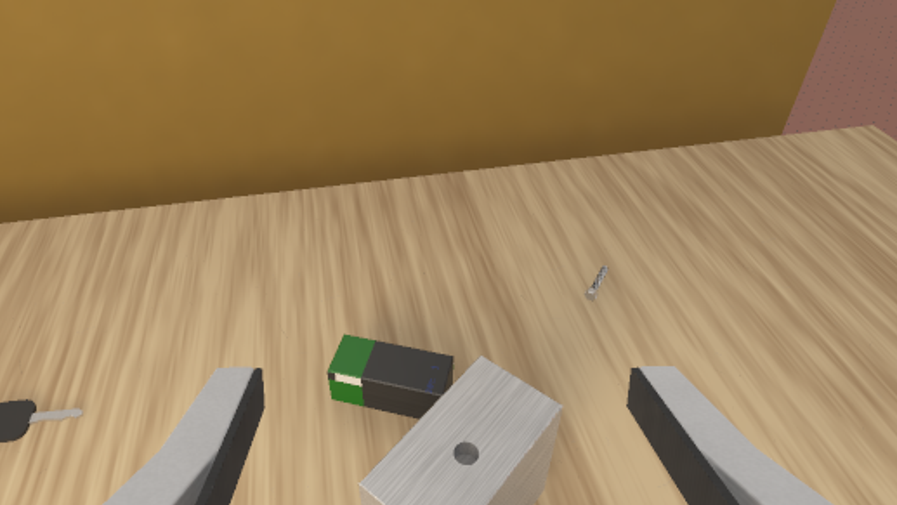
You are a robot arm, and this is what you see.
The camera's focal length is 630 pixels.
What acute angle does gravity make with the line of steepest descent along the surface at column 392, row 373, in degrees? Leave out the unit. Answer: 89
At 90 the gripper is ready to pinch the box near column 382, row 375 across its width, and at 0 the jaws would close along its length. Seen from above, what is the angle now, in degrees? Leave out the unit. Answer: 16
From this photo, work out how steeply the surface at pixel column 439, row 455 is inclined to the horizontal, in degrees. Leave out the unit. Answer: 0
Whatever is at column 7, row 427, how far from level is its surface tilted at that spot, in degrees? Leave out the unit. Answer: 0
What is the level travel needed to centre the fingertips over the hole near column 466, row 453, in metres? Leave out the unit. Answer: 0.07
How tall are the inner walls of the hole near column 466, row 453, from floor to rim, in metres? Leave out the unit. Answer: 0.01
